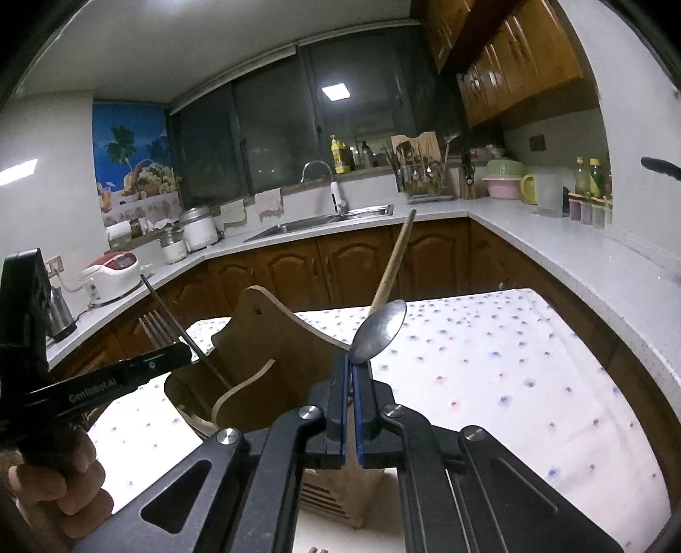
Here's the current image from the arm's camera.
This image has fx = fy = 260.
The distance from the camera to the point at (147, 413) is 0.298 metres.
Along the camera's viewing axis, the holder @ (273, 349) is 0.173 metres out.
As for the point at (442, 412) and the spoon @ (380, 330), the farther away is the point at (442, 412).
The distance between the lens and the point at (490, 309) is 0.403 metres.
The point at (408, 342) lies at roughly 0.379 metres from the camera.
A string stretched from the holder @ (273, 349) to the point at (546, 340) would measure 0.354 metres.
The actual distance between the point at (408, 342) and the spoon @ (380, 330) is close to 0.282 metres.
